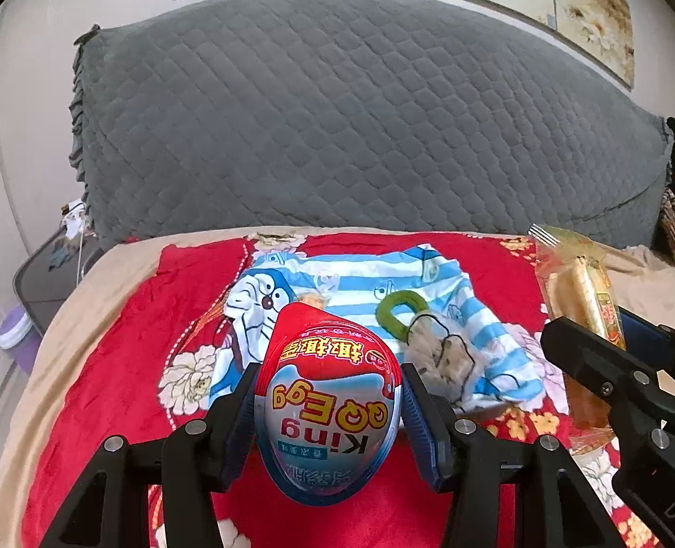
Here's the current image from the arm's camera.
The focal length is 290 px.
Say the depth of the red floral blanket @ <109, 372>. I need it in centimetres. Leave out the unit. Answer: 28.6
Who is nearer to the camera, the striped Doraemon shirt @ <362, 296> or the red-and-blue QQ Egg toy egg @ <327, 410>? Answer: red-and-blue QQ Egg toy egg
What's the z-distance of the spot at <543, 375> from the camera (centimetres)? Leave out the unit. Answer: 29.3
Estimate how far from the lens the spot at <326, 269> is. I need it in centimetres. Leave out the unit. Answer: 42.2
is the spot at <301, 272> nearer to camera compared to the spot at <439, 92> Answer: yes
